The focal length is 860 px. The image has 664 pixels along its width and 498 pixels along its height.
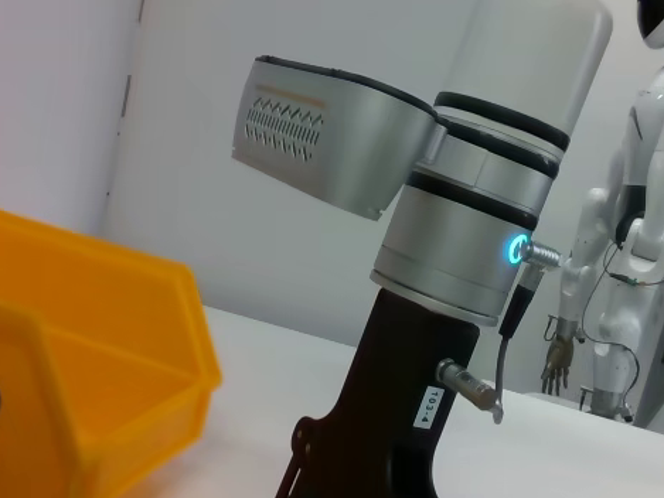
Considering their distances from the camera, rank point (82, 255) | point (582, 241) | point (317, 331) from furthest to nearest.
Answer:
point (582, 241) → point (317, 331) → point (82, 255)

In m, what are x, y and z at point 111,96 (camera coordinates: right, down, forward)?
(-0.213, -0.148, 0.843)

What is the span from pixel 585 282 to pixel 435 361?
6.662 feet

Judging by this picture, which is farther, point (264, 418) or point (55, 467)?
point (264, 418)

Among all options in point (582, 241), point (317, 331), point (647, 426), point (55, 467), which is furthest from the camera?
point (582, 241)

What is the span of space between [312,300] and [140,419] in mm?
436

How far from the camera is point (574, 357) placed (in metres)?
2.407

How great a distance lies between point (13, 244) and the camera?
1.756ft

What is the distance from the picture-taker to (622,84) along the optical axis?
246.1 centimetres

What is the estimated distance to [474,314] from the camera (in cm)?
34.1

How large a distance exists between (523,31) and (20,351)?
258 mm

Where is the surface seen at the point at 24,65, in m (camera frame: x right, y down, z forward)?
(-0.236, -0.141, 0.674)

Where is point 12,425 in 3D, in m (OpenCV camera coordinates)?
(-0.145, 0.080, 0.401)

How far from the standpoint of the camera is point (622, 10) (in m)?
2.431

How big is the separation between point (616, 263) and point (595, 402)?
30.6cm

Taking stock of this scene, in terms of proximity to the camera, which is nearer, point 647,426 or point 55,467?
point 55,467

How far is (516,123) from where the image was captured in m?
0.340

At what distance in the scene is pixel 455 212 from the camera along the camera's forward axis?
0.336m

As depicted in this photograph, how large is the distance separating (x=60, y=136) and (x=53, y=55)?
0.077m

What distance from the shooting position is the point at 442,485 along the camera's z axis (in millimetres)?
579

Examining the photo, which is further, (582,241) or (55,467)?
(582,241)

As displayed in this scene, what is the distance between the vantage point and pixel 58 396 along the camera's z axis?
388 millimetres

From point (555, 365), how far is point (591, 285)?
30.5cm
